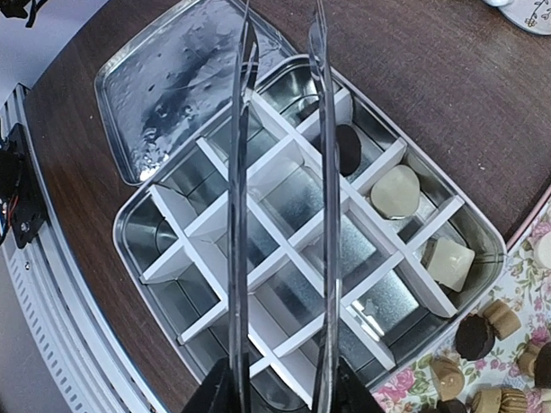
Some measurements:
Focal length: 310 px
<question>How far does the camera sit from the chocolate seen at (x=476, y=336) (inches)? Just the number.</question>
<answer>5.8</answer>
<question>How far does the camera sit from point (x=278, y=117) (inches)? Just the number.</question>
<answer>7.0</answer>
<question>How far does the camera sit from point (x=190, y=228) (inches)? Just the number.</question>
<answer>7.0</answer>
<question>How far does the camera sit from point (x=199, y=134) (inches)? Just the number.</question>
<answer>7.3</answer>
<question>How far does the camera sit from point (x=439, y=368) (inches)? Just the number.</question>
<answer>5.9</answer>
